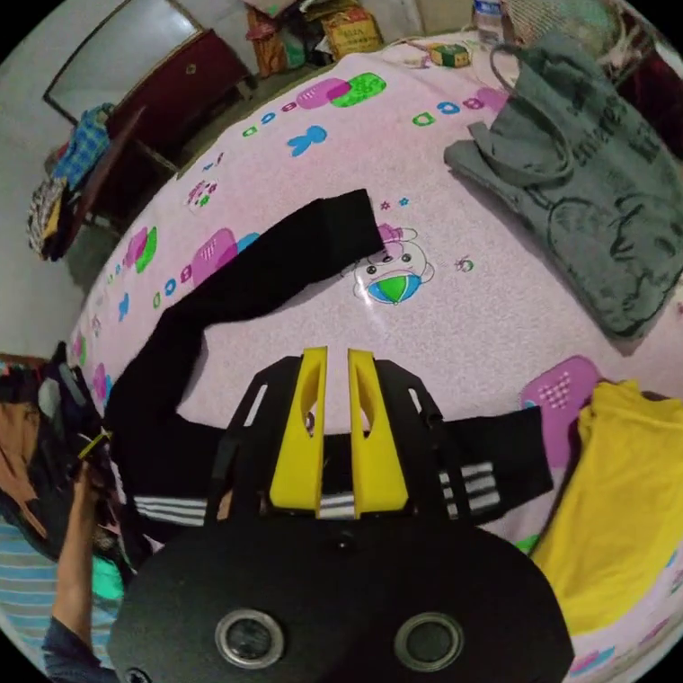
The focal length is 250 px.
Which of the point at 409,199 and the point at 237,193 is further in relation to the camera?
the point at 237,193

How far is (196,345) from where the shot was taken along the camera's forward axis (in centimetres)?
40.0

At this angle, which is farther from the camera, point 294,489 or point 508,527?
point 508,527

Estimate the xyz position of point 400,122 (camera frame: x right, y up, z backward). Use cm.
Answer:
(10.2, 37.8, -33.6)

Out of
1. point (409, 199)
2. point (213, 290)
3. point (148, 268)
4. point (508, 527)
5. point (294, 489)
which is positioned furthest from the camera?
point (148, 268)

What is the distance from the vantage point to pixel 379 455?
0.07 metres

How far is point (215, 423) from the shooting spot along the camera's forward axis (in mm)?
381

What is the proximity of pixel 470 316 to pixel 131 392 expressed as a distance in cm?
64.3

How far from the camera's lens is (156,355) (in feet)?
1.34

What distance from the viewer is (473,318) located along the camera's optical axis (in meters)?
0.27

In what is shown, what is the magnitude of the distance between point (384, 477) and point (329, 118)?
57.9cm

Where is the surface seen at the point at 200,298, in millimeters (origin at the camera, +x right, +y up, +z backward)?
(-234, 72, -382)

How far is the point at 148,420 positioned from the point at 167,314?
0.749ft

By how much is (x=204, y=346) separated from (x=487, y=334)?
43.2 centimetres

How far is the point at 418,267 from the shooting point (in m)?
0.30

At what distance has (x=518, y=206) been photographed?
21.8 centimetres

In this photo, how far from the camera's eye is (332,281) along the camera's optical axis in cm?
33.5

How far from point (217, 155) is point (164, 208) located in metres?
0.20

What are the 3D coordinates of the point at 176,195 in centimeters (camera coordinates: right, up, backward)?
(-43.7, 39.0, -52.4)

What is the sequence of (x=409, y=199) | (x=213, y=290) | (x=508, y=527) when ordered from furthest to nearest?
(x=213, y=290) > (x=409, y=199) > (x=508, y=527)

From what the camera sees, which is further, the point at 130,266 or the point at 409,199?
the point at 130,266

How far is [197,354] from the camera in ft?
1.33

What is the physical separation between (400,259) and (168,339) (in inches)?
16.02
